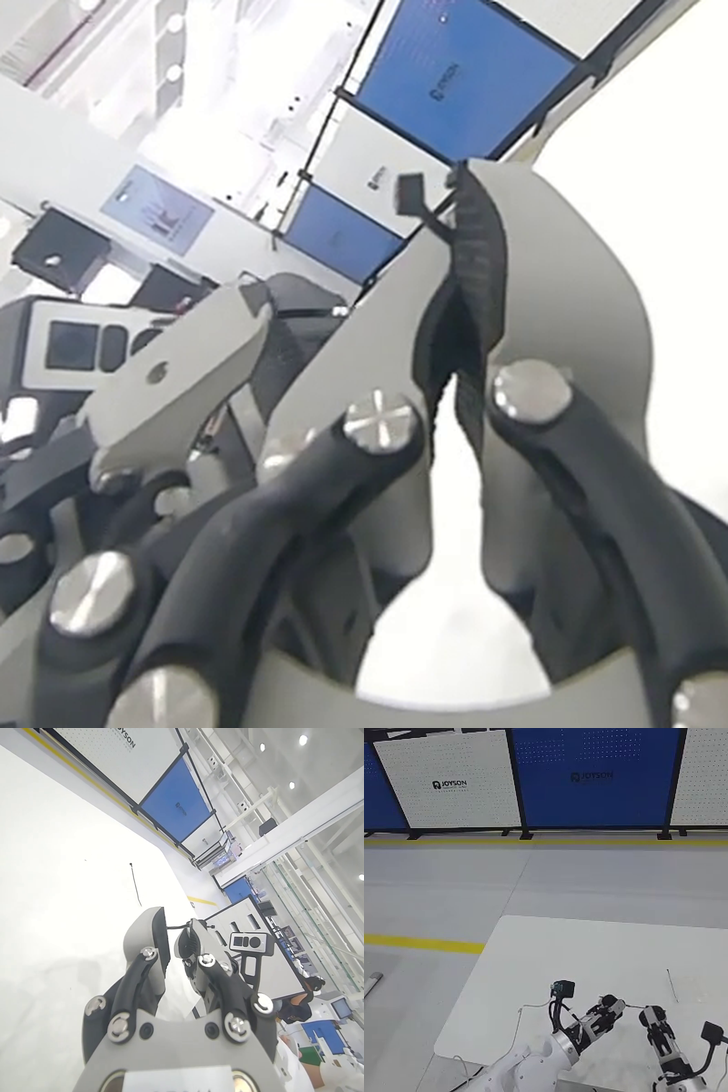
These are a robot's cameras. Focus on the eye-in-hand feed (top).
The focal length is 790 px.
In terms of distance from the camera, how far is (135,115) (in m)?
8.074

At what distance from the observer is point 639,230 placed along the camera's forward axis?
405mm

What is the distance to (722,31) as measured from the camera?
42.8cm

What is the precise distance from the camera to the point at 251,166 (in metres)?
7.920

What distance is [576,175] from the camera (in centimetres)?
57.5

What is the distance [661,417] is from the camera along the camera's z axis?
30.2cm

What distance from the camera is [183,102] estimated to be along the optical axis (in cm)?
810.0

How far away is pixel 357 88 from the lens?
3698mm

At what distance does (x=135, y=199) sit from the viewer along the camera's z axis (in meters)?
5.581
